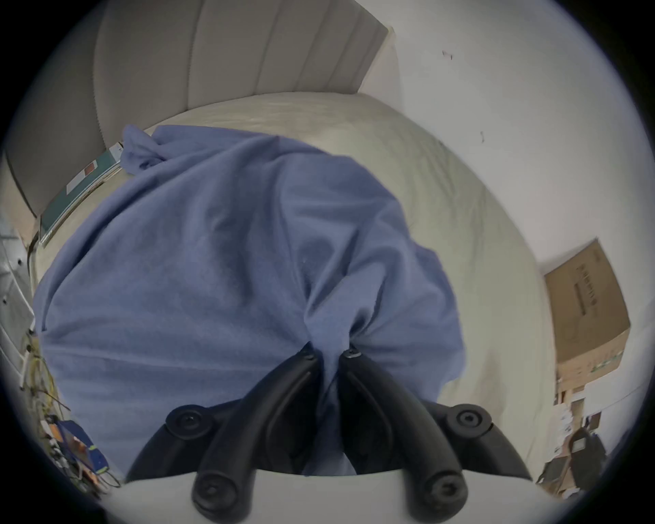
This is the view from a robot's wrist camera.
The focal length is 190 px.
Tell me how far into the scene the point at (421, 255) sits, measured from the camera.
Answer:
20.5 cm
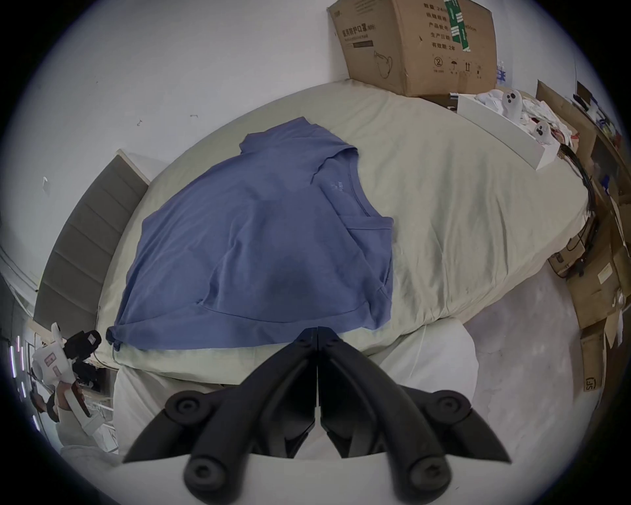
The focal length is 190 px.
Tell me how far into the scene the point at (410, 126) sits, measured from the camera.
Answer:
32.3 cm
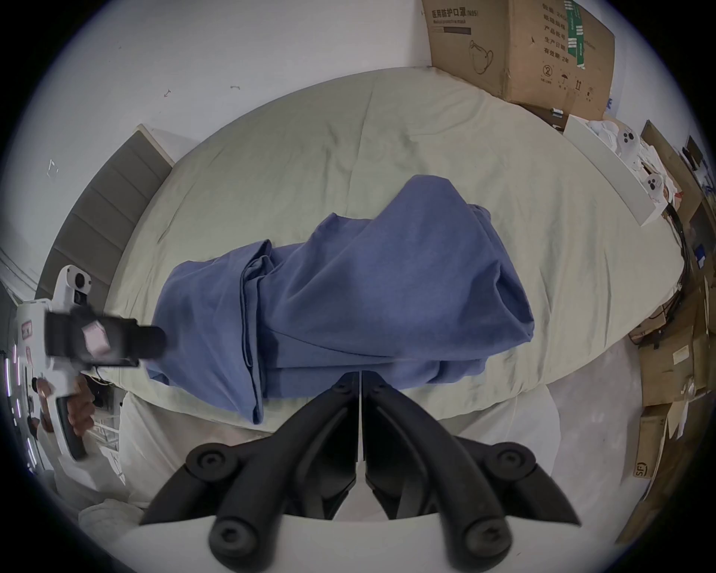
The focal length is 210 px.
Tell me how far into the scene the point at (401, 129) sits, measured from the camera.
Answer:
30.1 cm
